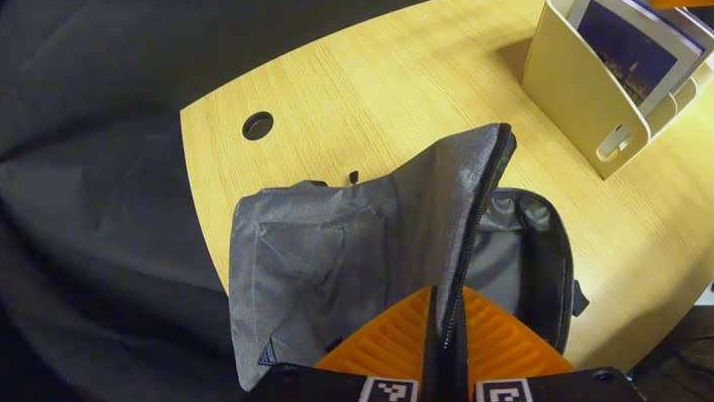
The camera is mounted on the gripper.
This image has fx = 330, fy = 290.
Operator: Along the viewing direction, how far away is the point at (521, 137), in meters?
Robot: 0.414
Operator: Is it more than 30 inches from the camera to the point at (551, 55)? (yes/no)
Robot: no
